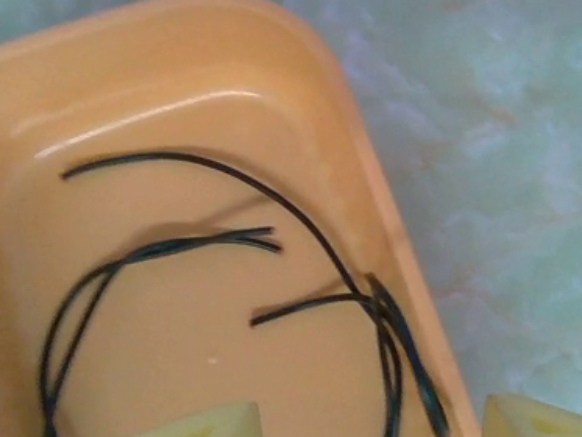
I'd like the distance from the camera to the point at (x=209, y=191).
(1) 0.27 m (2) 0.50 m (3) 0.14 m

(1)

Could you tell me how far apart the point at (x=150, y=342) and the point at (x=192, y=262) really are (m)? No need to be exact.

0.04 m

Report the depth value at the point at (x=334, y=159).
(1) 0.24 m (2) 1.72 m (3) 0.89 m (4) 0.46 m

(1)

The point at (x=195, y=247) from the point at (x=574, y=159), distance?
(1) 0.31 m (2) 0.56 m (3) 0.17 m

(3)

Let me know the depth of the point at (x=195, y=247).
(1) 0.95 m (2) 0.14 m (3) 0.26 m (4) 0.50 m

(3)

